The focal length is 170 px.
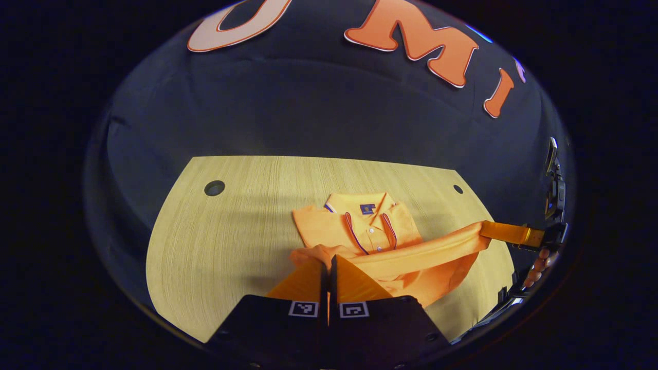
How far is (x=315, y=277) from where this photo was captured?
0.104 meters

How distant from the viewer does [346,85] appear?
0.311 metres

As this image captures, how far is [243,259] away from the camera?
9.49 inches

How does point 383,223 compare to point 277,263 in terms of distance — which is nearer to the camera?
point 277,263

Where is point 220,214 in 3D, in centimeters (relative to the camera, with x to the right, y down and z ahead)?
(-23.9, 6.5, 30.0)

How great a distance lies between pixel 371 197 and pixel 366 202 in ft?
0.075

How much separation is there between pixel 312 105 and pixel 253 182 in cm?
26.5

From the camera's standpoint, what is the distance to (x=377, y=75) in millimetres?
287

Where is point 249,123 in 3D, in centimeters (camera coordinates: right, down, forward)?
(-21.1, -19.8, 36.8)

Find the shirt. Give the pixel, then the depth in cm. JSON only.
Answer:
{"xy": [370, 231], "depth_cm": 32.7}

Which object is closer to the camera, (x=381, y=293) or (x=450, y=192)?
(x=381, y=293)

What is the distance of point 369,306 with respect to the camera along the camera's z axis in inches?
2.41

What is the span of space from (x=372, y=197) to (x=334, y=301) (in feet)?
1.161

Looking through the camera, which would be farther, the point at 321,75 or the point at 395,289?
the point at 321,75

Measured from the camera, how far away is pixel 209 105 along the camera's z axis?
284 mm

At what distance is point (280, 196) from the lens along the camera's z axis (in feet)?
1.229

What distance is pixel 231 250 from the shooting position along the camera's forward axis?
248 mm

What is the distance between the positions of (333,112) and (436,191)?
453 mm
